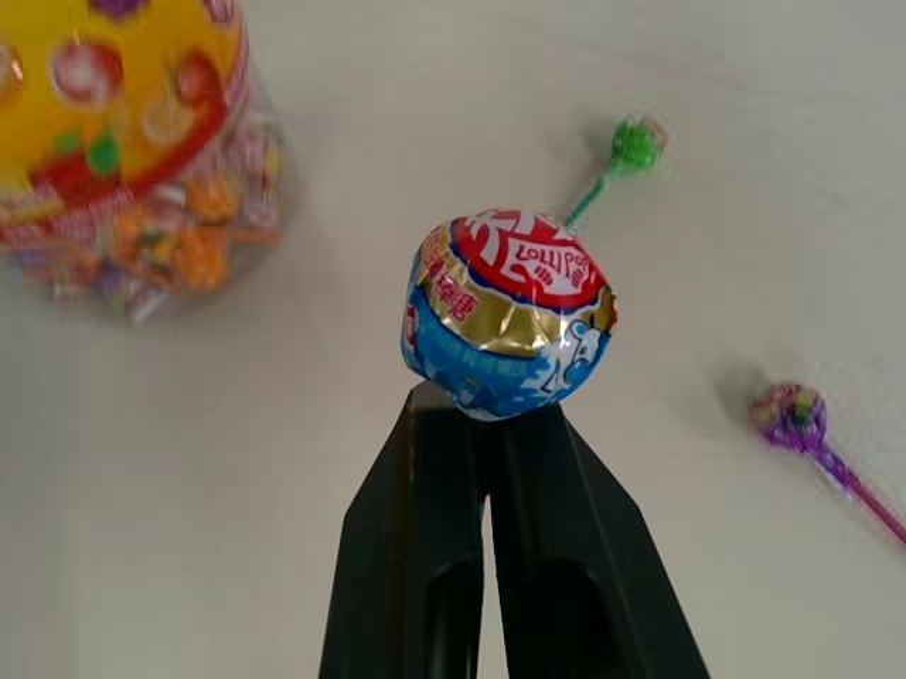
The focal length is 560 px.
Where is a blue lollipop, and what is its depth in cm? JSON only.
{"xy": [510, 313], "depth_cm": 6.7}
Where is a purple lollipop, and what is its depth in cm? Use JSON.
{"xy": [789, 416], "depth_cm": 20.0}
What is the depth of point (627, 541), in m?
0.064
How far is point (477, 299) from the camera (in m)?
0.068
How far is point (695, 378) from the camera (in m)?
0.228
